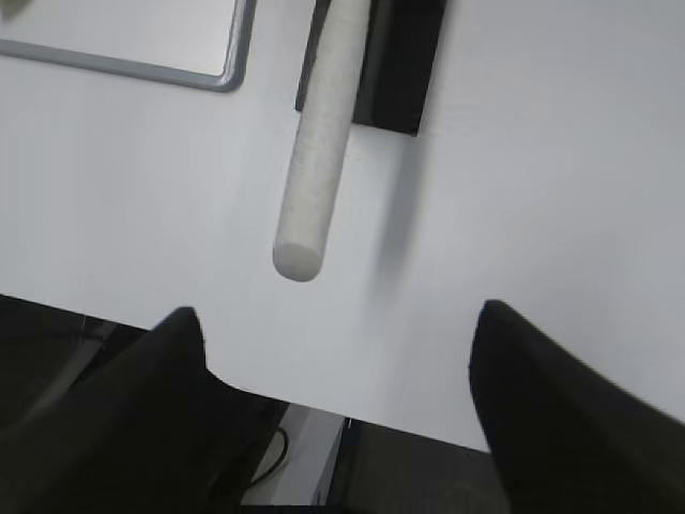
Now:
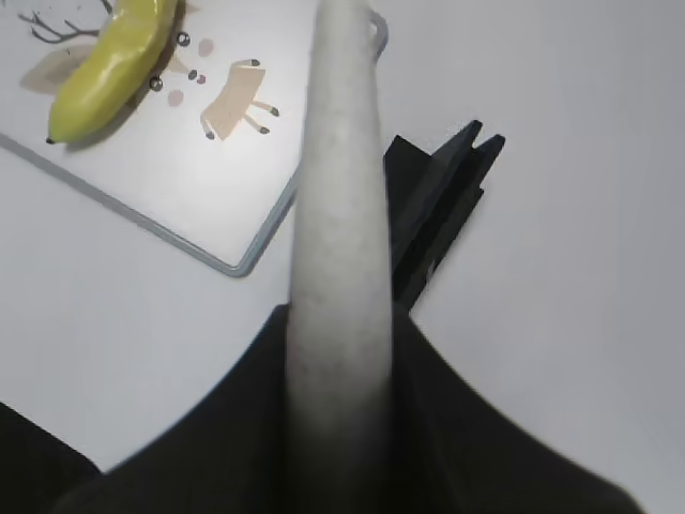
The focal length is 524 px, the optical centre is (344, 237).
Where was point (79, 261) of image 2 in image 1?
[65, 135]
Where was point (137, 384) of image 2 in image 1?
[173, 243]
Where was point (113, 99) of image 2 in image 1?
out of view
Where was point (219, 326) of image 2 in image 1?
[233, 150]
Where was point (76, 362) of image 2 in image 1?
[104, 241]
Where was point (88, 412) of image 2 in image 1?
[136, 288]
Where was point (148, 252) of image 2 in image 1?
[128, 98]
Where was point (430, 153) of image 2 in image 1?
out of view
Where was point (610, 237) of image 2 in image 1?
out of view
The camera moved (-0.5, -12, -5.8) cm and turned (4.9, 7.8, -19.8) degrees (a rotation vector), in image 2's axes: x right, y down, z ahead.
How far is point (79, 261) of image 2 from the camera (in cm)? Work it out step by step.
Same point in image 1: (65, 135)
Lens distortion: small
Without the rotation = (65, 135) rotated by (-4.9, -7.8, 19.8) degrees = (23, 68)
Shift in y = 68 - 261 = -193 px
Pixels from centre = 68 - 237 = -169 px
Depth = (focal length × move down - pixels from centre × move ahead) / shift = (524 × (-12) - (-169) × (-5.8)) / (-193) = (-6288 - 980.2) / (-193) = -7268.2 / (-193) = 37.7 cm
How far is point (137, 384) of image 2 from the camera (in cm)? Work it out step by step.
Same point in image 1: (173, 243)
Lens distortion: small
Without the rotation = (173, 243) rotated by (-4.9, -7.8, 19.8) degrees = (92, 214)
Shift in y = 214 - 384 = -170 px
Pixels from centre = 214 - 237 = -23 px
Depth = (focal length × move down - pixels from centre × move ahead) / shift = (524 × (-12) - (-23) × (-5.8)) / (-170) = (-6288 - 133.4) / (-170) = -6421.4 / (-170) = 37.8 cm
